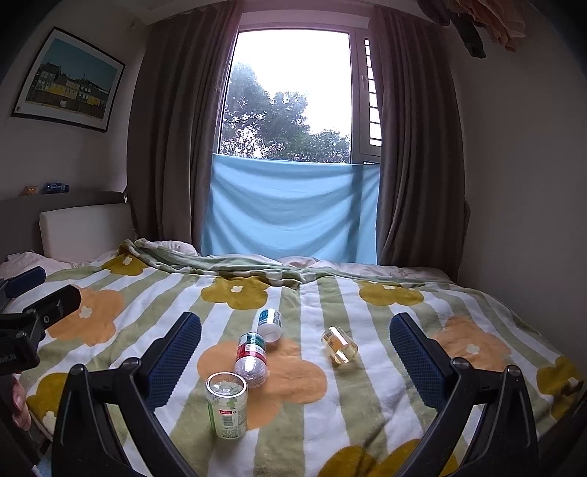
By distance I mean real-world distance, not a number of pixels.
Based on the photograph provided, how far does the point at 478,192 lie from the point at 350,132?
33.75 inches

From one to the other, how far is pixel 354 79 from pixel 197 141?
3.543 feet

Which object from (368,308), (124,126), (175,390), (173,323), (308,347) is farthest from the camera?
(124,126)

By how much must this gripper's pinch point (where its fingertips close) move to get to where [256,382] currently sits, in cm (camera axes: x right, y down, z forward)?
(-7.3, 21.1, 24.3)

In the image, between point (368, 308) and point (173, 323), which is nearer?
point (173, 323)

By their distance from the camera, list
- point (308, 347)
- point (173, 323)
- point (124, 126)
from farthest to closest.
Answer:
point (124, 126) > point (173, 323) > point (308, 347)

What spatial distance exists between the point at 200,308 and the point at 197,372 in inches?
11.21

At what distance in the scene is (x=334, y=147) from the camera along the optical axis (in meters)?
1.284

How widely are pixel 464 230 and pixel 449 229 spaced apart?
0.102m

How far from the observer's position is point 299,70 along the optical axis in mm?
1158

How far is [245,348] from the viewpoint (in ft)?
1.366

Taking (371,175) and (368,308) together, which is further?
(371,175)

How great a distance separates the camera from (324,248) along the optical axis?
1.370m

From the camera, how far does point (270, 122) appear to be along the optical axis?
1.245 meters

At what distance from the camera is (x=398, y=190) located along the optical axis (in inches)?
43.88

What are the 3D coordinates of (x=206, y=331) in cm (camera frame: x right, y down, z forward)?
(-23.6, 21.5, 54.5)

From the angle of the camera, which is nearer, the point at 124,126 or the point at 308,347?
the point at 308,347

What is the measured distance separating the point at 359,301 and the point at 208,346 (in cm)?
47.3

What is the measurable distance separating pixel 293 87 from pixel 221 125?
1.742 ft

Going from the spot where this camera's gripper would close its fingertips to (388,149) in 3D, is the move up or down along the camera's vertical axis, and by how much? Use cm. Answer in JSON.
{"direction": "up", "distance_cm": 59.6}

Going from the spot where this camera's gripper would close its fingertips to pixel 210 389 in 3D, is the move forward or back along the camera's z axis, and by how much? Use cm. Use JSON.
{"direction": "forward", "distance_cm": 12.1}

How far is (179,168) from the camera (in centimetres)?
104.8

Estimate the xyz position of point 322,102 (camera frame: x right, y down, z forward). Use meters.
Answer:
(0.177, -0.953, 1.217)

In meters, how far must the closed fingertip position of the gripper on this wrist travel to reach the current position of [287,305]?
0.598

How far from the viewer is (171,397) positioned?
11.81 inches

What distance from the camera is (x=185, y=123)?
992 millimetres

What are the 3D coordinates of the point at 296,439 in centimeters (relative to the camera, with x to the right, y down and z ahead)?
(0.2, 28.8, 25.5)
